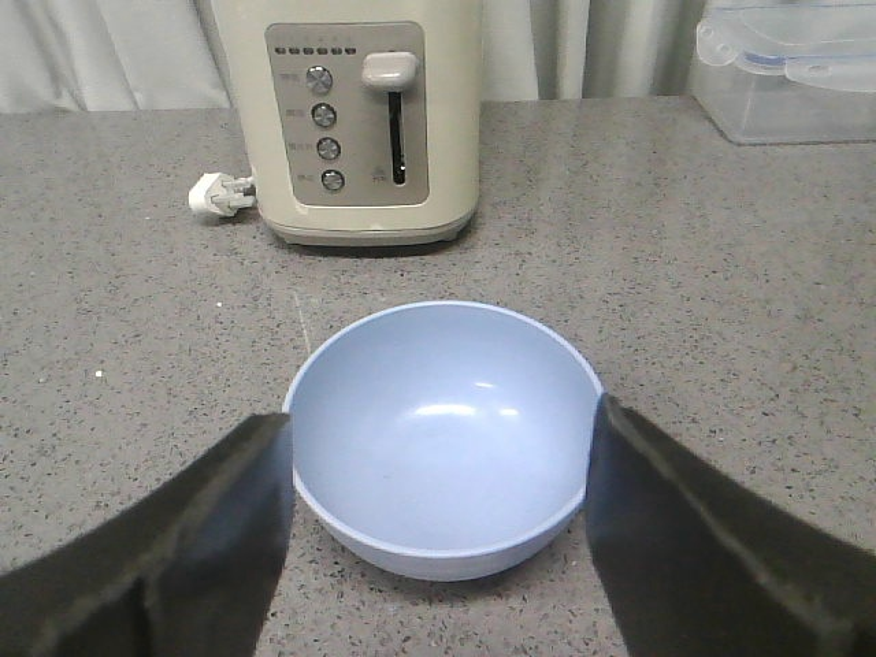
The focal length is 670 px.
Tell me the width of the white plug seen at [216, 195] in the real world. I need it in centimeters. Just about 3.7cm.
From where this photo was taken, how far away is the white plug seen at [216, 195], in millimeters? Around 473mm.
